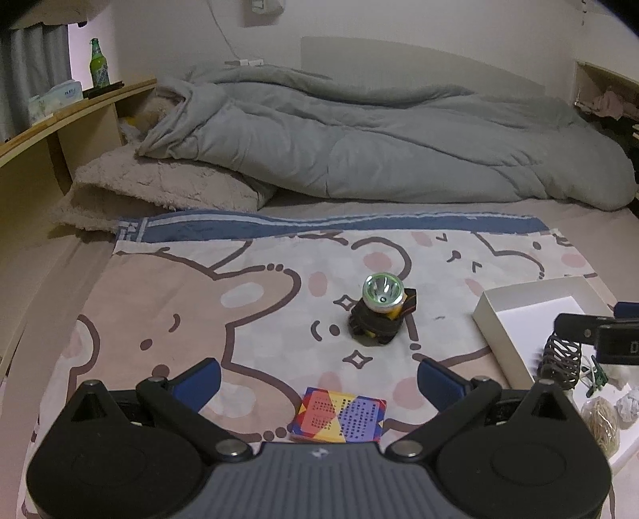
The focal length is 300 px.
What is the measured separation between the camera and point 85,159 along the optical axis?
66.2 centimetres

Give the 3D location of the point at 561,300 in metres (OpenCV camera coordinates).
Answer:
(0.445, 0.016, 0.414)

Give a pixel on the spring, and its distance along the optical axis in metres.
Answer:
(559, 363), 0.280 metres

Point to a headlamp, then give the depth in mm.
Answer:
(381, 308), 345 mm

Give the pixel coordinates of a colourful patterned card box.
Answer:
(339, 415)

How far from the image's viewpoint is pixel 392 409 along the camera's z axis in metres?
0.307

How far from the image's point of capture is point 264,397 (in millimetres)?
324

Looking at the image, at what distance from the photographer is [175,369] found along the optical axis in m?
0.331

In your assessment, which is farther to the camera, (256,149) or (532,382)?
(256,149)

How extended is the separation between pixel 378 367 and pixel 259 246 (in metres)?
0.286

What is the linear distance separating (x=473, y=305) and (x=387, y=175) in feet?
1.203

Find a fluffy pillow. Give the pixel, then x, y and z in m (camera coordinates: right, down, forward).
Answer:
(159,187), at (-0.303, -0.198, 0.486)

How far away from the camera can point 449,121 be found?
27.92 inches

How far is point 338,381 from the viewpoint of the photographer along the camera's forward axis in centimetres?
33.8

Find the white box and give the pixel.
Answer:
(491, 315)

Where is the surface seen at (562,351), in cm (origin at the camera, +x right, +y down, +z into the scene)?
(32.3, 8.0, 29.1)

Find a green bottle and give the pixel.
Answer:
(99, 64)

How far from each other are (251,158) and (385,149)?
1.036ft

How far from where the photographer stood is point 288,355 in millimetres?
366

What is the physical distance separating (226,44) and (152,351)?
1.073 meters

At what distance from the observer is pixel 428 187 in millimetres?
644

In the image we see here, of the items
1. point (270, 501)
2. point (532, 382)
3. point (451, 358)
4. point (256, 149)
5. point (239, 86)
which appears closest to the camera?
point (270, 501)

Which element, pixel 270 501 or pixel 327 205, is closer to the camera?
pixel 270 501
